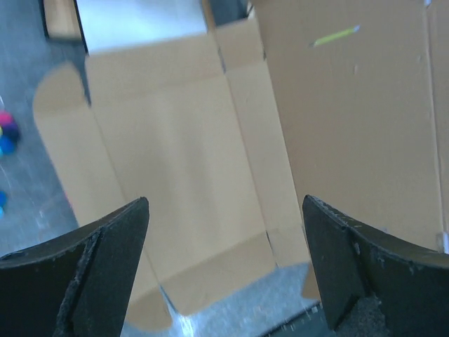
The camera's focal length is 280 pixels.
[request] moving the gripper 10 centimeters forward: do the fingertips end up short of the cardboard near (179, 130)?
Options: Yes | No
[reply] Yes
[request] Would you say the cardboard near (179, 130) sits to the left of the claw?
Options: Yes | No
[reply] Yes
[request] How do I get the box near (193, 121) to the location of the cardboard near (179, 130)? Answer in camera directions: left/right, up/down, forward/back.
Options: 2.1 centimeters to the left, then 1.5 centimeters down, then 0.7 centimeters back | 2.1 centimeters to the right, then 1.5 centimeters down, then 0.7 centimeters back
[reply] 2.1 centimeters to the left, then 1.5 centimeters down, then 0.7 centimeters back
